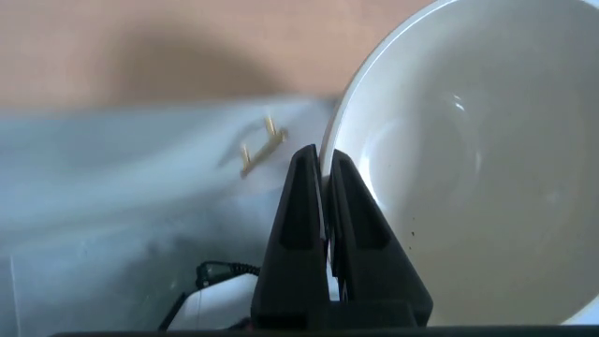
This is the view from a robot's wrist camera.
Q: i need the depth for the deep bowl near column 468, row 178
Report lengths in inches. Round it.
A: Depth: 6in.
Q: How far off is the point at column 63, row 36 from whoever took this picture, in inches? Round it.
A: Close to 7in.
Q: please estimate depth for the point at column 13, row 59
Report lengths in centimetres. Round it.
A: The point at column 13, row 59 sits about 16cm away.
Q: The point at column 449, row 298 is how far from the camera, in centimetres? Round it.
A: It's 14cm away.
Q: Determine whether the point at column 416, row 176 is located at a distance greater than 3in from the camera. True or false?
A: True
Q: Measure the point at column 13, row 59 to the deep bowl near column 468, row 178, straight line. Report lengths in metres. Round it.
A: Estimated: 0.25m.
